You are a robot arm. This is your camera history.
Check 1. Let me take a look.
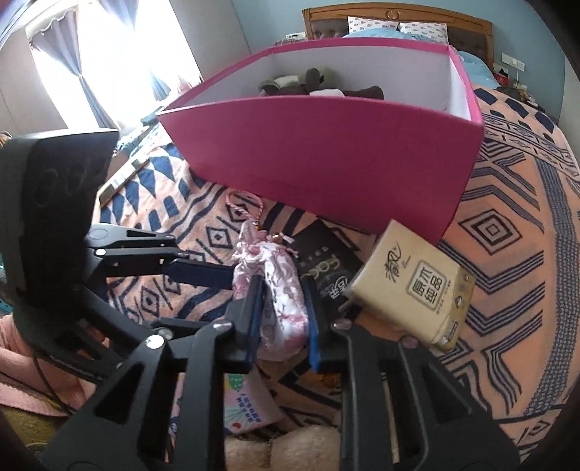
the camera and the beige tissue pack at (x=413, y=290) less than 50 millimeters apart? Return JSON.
{"value": false}
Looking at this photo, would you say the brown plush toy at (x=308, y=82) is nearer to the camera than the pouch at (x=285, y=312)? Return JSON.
{"value": false}
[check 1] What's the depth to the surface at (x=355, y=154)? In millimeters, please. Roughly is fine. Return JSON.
{"value_mm": 114}
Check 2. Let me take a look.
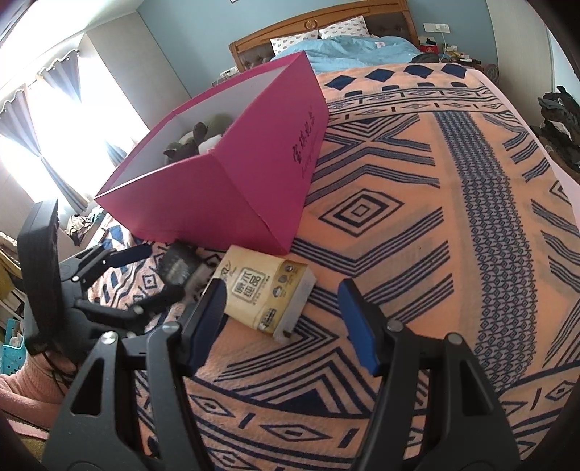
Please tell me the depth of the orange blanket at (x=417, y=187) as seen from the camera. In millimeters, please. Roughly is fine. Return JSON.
{"value_mm": 165}
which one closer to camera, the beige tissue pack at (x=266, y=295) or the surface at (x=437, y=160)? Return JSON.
{"value": "beige tissue pack at (x=266, y=295)"}
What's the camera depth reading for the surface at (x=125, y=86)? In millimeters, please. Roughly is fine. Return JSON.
{"value_mm": 1611}
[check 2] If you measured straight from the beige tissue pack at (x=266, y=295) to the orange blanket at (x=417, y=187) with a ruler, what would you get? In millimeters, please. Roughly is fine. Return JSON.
{"value_mm": 150}
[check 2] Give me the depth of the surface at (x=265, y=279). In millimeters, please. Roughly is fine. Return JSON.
{"value_mm": 142}
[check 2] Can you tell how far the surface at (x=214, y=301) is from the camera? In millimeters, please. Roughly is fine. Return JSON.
{"value_mm": 96}
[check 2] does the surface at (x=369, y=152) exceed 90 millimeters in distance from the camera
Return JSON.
{"value": true}
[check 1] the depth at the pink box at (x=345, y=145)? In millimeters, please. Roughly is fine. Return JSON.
{"value_mm": 113}
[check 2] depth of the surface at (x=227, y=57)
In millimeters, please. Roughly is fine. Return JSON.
{"value_mm": 1863}
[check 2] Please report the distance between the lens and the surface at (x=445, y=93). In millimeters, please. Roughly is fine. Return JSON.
{"value_mm": 224}
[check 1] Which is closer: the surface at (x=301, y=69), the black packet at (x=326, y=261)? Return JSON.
{"value": "black packet at (x=326, y=261)"}
